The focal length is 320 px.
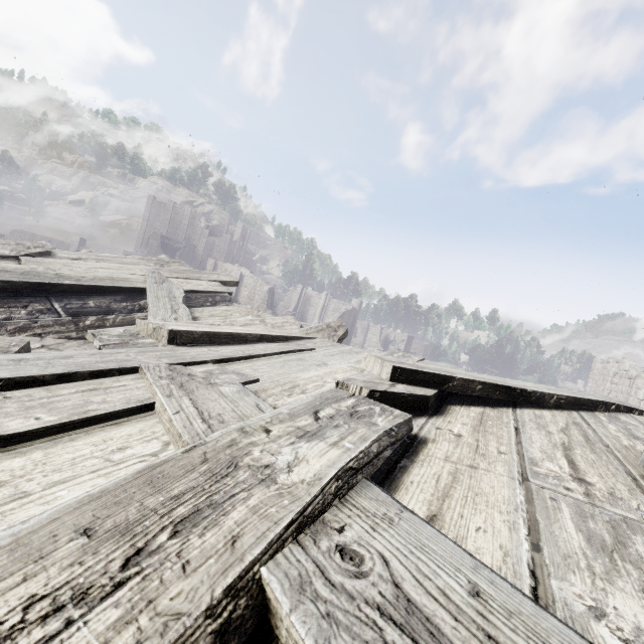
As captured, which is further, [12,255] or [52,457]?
[12,255]

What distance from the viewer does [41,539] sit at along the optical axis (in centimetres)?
75

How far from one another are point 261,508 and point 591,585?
1091 millimetres

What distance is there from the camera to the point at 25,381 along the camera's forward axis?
1.77 meters

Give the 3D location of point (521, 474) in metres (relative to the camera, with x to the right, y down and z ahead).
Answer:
(1.07, 0.82, 1.73)

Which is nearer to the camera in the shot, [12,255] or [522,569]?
[522,569]

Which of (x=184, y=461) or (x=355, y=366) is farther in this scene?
(x=355, y=366)

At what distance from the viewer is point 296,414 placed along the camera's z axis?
5.36 feet

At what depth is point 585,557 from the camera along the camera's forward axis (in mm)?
1156

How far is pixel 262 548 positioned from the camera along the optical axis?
76 centimetres

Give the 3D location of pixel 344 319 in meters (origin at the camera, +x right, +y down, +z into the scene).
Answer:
(3.06, -0.34, 43.56)

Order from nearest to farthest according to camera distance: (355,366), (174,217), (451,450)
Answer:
(451,450)
(355,366)
(174,217)

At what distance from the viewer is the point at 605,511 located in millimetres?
1493

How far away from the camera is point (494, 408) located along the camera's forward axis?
299 centimetres

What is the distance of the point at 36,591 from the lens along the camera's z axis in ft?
2.06

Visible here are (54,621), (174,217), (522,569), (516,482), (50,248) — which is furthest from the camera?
(174,217)

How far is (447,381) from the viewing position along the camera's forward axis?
9.22 ft

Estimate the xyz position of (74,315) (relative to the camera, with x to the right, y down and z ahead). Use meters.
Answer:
(-3.18, -0.08, 4.14)

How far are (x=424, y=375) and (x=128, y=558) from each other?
239 centimetres

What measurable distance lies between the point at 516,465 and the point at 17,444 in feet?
7.88

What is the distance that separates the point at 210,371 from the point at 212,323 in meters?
2.66

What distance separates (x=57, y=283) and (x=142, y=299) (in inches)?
42.5

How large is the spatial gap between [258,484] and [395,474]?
0.78m
